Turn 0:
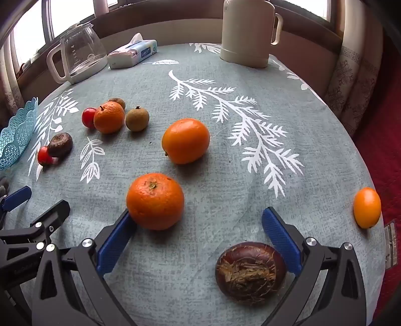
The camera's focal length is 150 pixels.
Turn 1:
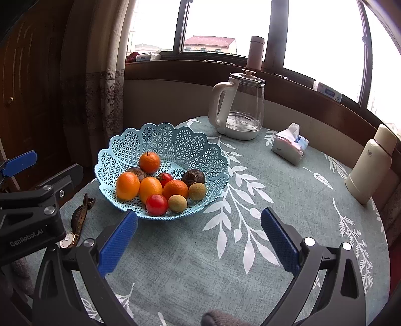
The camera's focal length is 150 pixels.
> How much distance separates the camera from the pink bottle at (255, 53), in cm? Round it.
48 centimeters
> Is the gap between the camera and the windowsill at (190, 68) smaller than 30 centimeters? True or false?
False
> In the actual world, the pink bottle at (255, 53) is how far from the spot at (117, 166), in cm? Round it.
65 centimeters
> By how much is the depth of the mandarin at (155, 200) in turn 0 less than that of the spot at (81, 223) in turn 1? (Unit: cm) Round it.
7 centimeters
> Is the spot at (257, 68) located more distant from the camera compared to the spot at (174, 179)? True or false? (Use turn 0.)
True
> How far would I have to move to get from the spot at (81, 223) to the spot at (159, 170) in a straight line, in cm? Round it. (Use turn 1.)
17 centimeters
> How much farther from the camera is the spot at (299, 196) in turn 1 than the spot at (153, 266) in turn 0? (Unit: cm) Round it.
19 centimeters
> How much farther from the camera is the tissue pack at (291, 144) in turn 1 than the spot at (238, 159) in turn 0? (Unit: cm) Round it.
23 centimeters
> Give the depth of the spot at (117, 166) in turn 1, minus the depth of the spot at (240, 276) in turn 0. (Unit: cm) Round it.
18 centimeters
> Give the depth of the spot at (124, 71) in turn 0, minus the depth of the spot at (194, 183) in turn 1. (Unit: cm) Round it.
4 centimeters
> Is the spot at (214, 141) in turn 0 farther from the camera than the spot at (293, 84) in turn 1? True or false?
False
